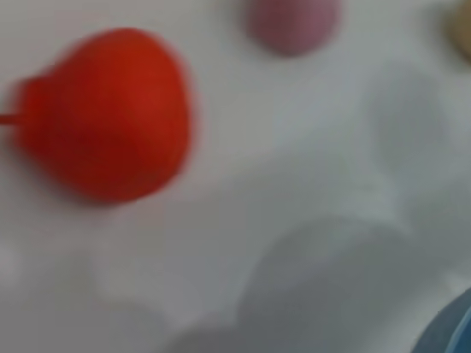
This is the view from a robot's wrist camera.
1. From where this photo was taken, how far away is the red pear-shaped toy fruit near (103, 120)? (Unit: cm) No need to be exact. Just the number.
24
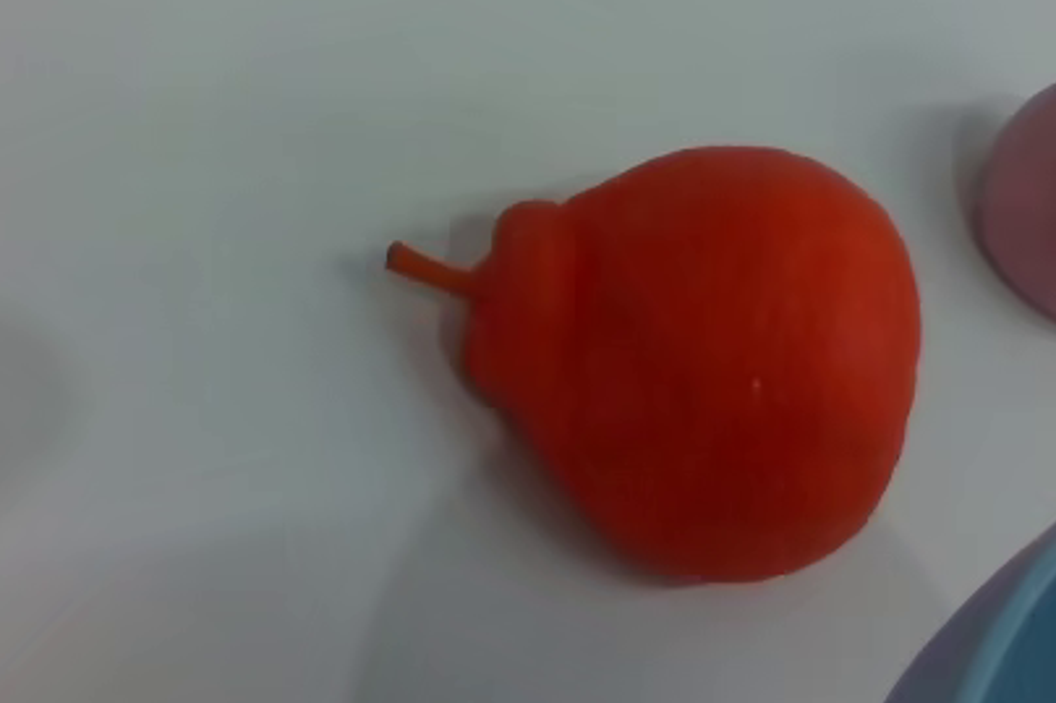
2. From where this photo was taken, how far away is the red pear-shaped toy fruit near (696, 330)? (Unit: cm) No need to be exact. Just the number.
28
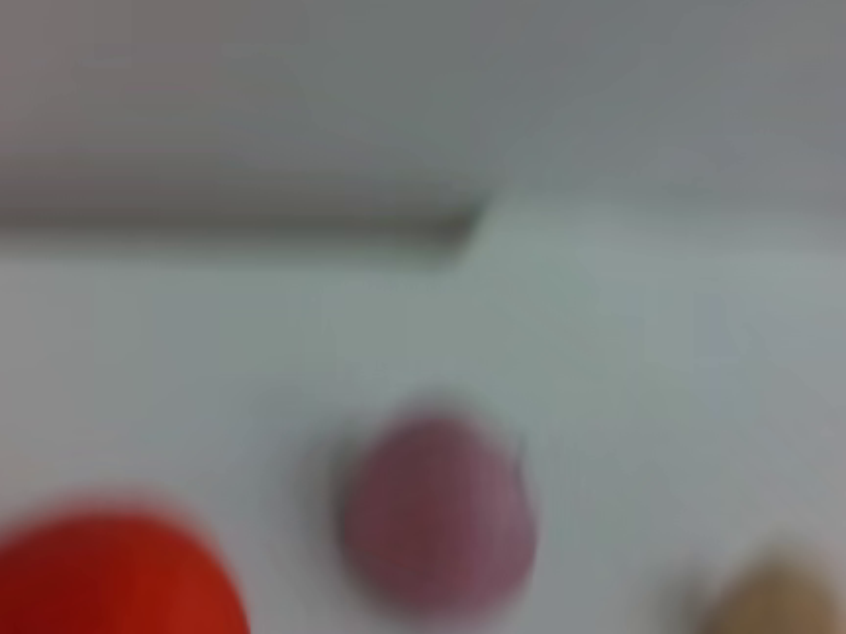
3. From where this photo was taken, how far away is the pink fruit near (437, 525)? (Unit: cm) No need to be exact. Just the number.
36
